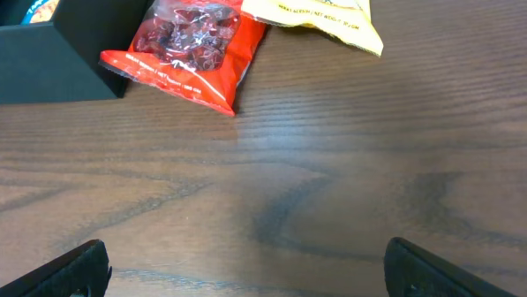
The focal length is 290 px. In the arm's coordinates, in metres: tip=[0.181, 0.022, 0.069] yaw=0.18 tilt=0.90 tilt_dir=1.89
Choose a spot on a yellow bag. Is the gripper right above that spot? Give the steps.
Yellow bag: at (337, 15)
Going straight down, the gripper lands at: (265, 277)
Error right in the image ≈ 0.060 m
Error up in the image ≈ 0.175 m
Image right, in the arm's axes = (cos(yaw), sin(yaw)) = (cos(0.18), sin(0.18)) = (0.984, 0.179)
Image up, in the arm's axes = (-sin(yaw), cos(yaw)) = (-0.179, 0.984)
Move = error right × image right + error up × image up = 0.060 × (0.984, 0.179) + 0.175 × (-0.179, 0.984) = (0.028, 0.183) m
New position = tip + move = (0.181, 0.022) + (0.028, 0.183) = (0.209, 0.205) m
Length of the move = √(0.028² + 0.183²) = 0.185 m
Lined up (within 0.02 m)? 0.185 ≥ 0.02, so no
